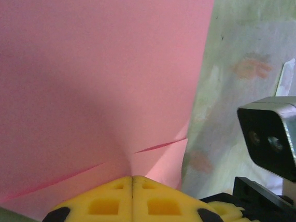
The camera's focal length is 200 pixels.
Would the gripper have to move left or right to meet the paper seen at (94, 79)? left
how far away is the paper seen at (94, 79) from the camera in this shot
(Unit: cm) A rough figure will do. 7
